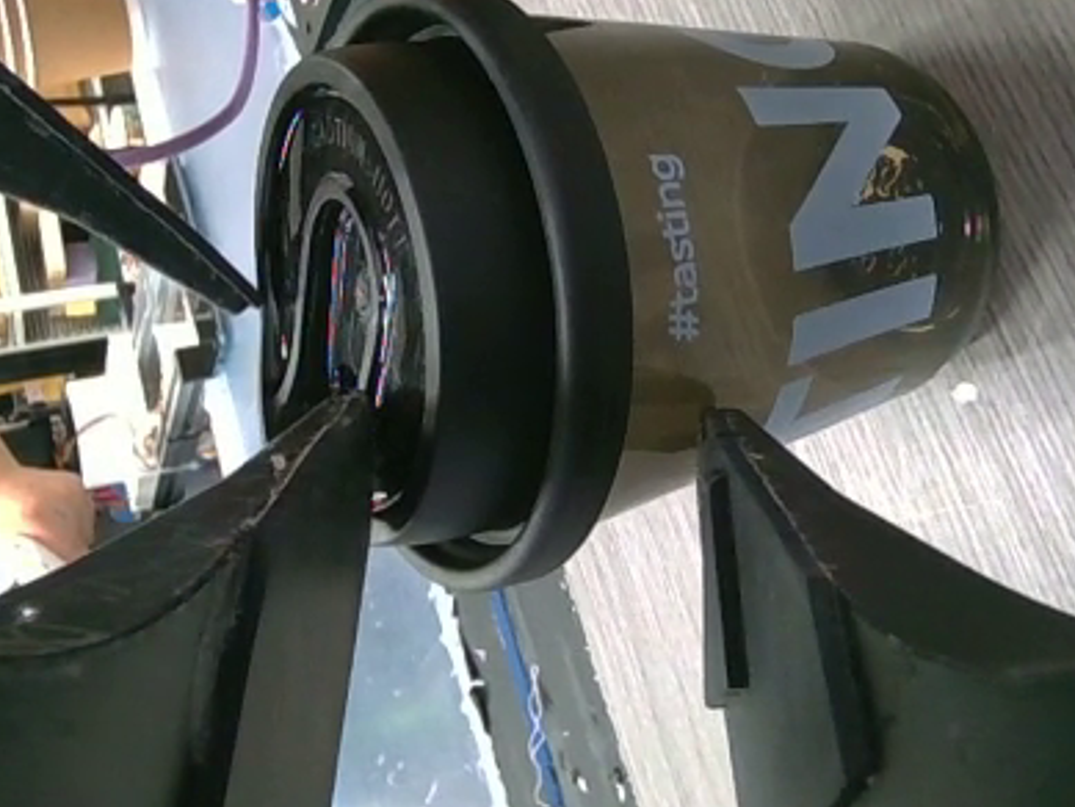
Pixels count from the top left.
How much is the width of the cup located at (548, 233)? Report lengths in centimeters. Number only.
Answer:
7.4
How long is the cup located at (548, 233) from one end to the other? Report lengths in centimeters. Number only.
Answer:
11.6
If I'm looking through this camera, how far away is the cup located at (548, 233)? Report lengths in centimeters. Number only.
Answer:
12.7
